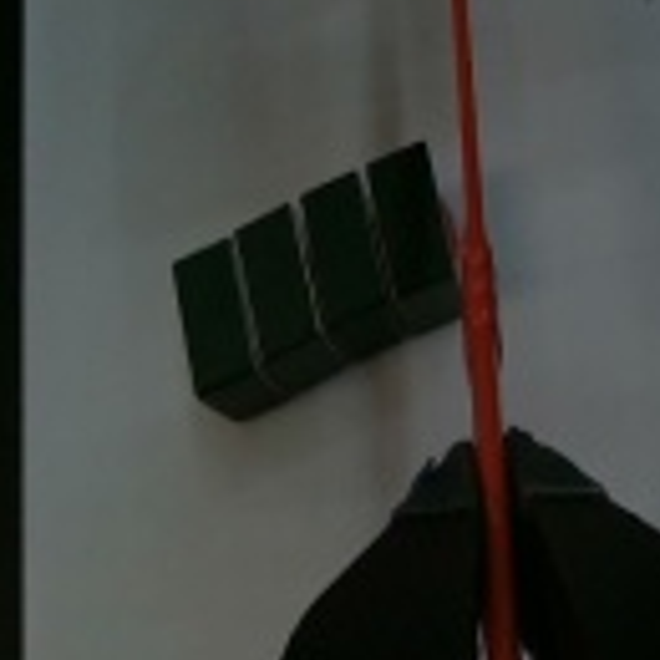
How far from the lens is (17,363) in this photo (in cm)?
33.3

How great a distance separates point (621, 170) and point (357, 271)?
10.3 centimetres

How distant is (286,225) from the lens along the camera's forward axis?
27.5 centimetres

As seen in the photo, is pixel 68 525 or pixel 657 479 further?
pixel 68 525

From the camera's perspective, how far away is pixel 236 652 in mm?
284

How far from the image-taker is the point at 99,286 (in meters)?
0.33

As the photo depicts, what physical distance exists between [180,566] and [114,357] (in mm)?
67

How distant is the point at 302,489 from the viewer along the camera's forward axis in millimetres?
290

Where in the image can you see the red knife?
(484, 317)

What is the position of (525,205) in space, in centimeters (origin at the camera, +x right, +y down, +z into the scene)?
(7.2, -3.4, 28.8)

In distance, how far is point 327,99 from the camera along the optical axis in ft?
1.05

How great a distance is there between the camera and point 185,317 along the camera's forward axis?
27.9 centimetres

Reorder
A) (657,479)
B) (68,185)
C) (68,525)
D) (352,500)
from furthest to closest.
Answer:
(68,185) → (68,525) → (352,500) → (657,479)

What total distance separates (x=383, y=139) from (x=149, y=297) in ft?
0.33

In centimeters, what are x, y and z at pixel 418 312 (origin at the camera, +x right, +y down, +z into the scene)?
(3.1, -0.4, 27.2)

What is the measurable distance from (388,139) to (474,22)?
4.8cm

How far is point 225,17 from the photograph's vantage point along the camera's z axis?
34.0 centimetres

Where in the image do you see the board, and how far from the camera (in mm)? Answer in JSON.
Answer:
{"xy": [159, 43], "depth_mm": 346}
